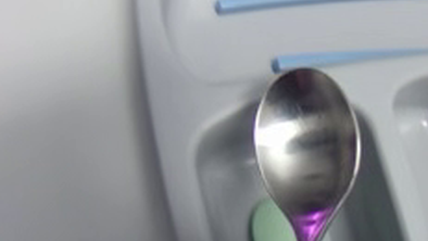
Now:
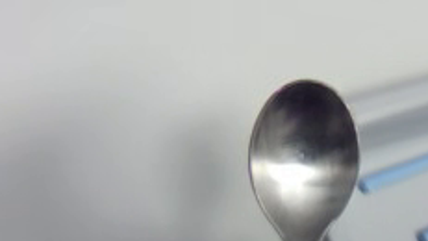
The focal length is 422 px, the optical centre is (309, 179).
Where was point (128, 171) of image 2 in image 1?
out of view
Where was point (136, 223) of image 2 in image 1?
[5, 25]
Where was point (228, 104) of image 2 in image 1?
out of view
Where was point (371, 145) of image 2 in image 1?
out of view
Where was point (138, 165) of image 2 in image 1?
out of view
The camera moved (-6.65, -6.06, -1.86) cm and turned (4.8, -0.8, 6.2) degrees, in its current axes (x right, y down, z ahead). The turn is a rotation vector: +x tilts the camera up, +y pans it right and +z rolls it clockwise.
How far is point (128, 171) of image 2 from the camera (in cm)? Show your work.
In image 1: out of view, so can't triangulate
Depth ≈ 17.6 cm
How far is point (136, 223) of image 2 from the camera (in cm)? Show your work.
In image 1: (5, 25)
Lens distortion: too large to triangulate
Depth ≈ 16.9 cm
